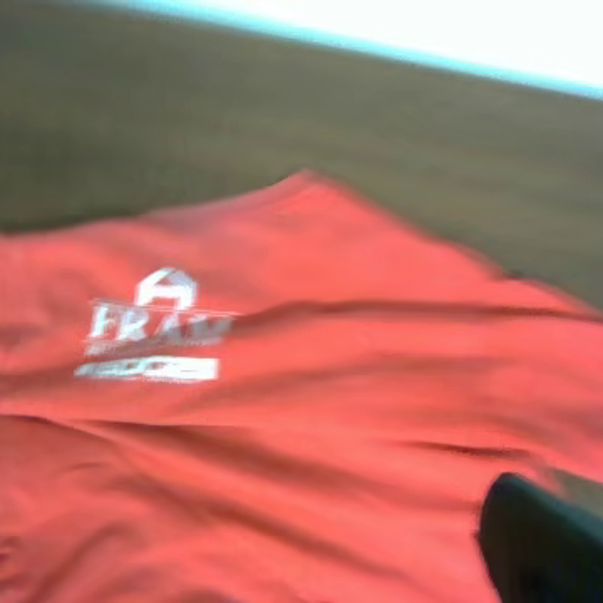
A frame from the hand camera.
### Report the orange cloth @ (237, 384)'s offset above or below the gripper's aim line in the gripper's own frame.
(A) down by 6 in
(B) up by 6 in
(A) down by 6 in

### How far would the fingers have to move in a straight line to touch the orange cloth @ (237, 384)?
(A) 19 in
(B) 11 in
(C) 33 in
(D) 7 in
(B) 11 in

